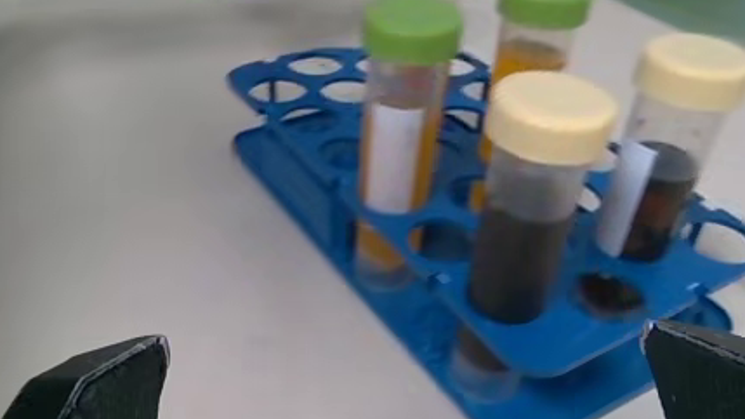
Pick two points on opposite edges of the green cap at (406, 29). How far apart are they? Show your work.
Physical size: about 3.2 cm
Opposite edges: (363, 29), (461, 29)
Size in the image = 461 - 363 = 98 px
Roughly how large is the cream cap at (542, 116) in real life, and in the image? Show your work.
Physical size: about 3.2 cm
Opposite edges: (490, 107), (611, 129)
Size in the image = sqrt((611 - 490)^2 + (129 - 107)^2) = 123 px
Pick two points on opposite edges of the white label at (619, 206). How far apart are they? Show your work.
Physical size: about 4.2 cm
Opposite edges: (604, 251), (642, 144)
Size in the image = sqrt((642 - 604)^2 + (251 - 144)^2) = 114 px
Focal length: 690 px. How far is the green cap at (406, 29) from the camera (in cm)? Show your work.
Depth = focal length * physical size / size in the image = 690 * 3.2 / 98 = 22.5 cm
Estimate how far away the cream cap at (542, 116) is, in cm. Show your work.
Depth = focal length * physical size / size in the image = 690 * 3.2 / 123 = 18.0 cm
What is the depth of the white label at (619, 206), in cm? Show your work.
Depth = focal length * physical size / size in the image = 690 * 4.2 / 114 = 25.4 cm
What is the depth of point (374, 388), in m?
0.266
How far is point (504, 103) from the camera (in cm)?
18.7
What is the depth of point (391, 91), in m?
0.237
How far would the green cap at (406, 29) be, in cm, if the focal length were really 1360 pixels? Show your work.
Depth = focal length * physical size / size in the image = 1360 * 3.2 / 98 = 44.4 cm
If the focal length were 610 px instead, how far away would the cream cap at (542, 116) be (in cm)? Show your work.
Depth = focal length * physical size / size in the image = 610 * 3.2 / 123 = 15.9 cm
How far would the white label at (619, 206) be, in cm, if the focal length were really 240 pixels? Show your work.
Depth = focal length * physical size / size in the image = 240 * 4.2 / 114 = 8.8 cm
